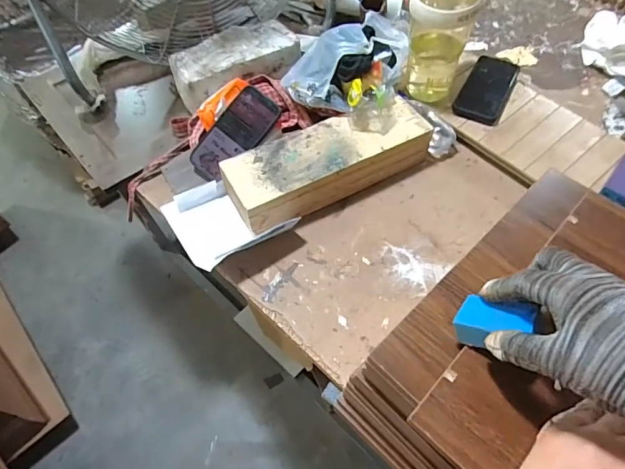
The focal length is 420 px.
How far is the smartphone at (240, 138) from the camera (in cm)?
69.9
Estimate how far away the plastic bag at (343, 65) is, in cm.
72.6
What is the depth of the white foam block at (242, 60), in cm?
76.8
